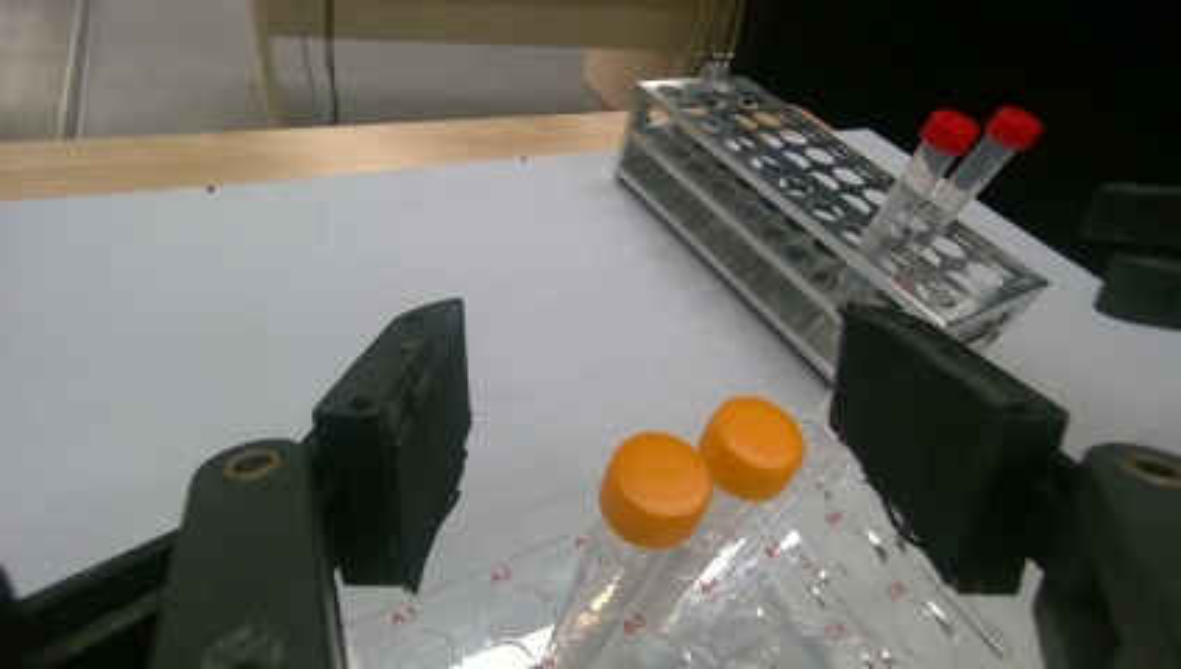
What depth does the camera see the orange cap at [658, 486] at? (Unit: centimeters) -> approximately 11.5 centimeters
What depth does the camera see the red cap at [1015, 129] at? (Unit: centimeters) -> approximately 28.7 centimeters
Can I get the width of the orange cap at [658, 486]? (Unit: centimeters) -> approximately 1.9 centimeters
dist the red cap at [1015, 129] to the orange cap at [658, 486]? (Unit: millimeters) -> approximately 287 millimeters
